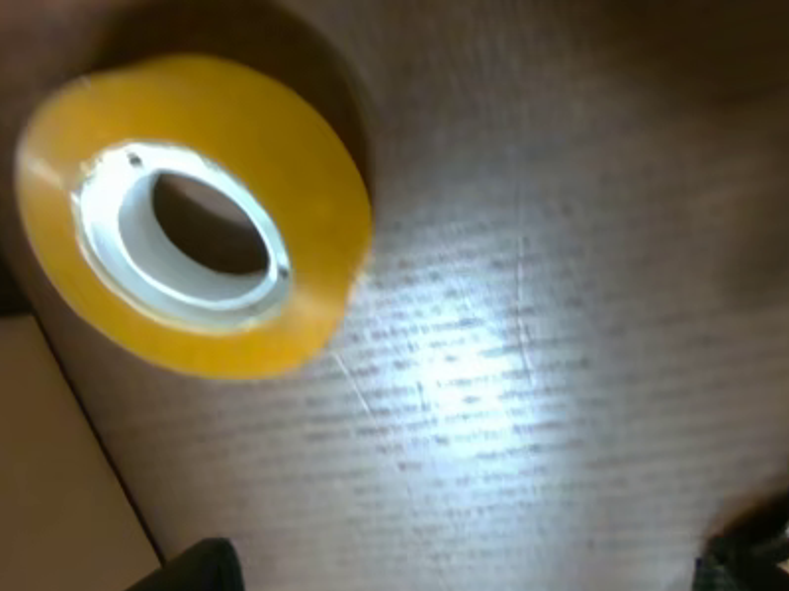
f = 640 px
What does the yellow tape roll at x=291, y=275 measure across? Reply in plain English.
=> The span of the yellow tape roll at x=291, y=275 from edge to edge is 57 mm.
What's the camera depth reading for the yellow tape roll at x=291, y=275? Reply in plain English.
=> From the lens, the yellow tape roll at x=291, y=275 is about 109 mm away.
